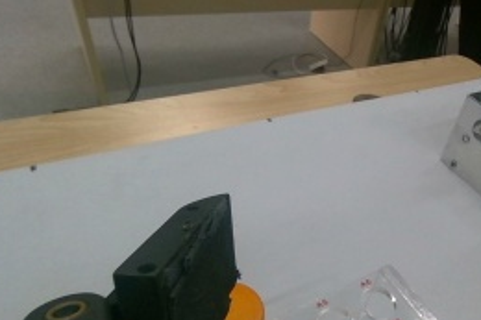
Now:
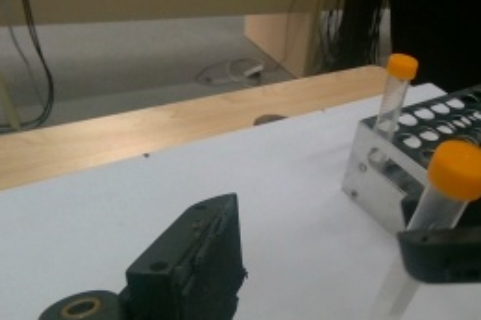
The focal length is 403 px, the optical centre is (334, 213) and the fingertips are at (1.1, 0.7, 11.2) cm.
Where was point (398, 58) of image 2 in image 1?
out of view
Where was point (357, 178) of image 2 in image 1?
[459, 149]
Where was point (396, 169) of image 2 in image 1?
out of view
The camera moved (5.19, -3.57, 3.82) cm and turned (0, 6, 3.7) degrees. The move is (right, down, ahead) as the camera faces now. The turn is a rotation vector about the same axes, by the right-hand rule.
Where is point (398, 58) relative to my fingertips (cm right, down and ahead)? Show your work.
Same point in image 1: out of view, so can't triangulate
Estimated depth ≈ 28.7 cm
Right of the camera ≈ 4.6 cm
Down from the camera ≈ -11.2 cm
Offset = (right, down, depth) − fingertips = (4.6, -11.2, 28.7) − (1.1, 0.7, 11.2) = (3.5, -11.9, 17.5) cm
Between the fingers? no
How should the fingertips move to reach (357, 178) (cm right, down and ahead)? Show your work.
Same point in image 1: (459, 149)
Lens distortion: small
With the camera's turn undone = (459, 149) rotated by (0, -6, -3.7) degrees = (410, 144)
Disparity in x = 410 − 357 = 53 px
Pixels from centre = 410 − 334 = 76 px
Depth = (focal length × move right − pixels from centre × move ahead) ÷ disparity = (403 × 5.19 − 76 × 3.82) ÷ 53 = (2091.57 − 290.32) ÷ 53 = 1801.25 ÷ 53 = 34.0 cm
Right of the camera = (x − centre x) × depth ÷ focal length = (357 − 334) × 34.0 ÷ 403 = 1.9 cm
Down from the camera = (y − centre y) × depth ÷ focal length = (178 − 213) × 34.0 ÷ 403 = -3.0 cm
Offset = (right, down, depth) − fingertips = (1.9, -3.0, 34.0) − (1.1, 0.7, 11.2) = (0.8, -3.7, 22.8) cm
Between the fingers? no
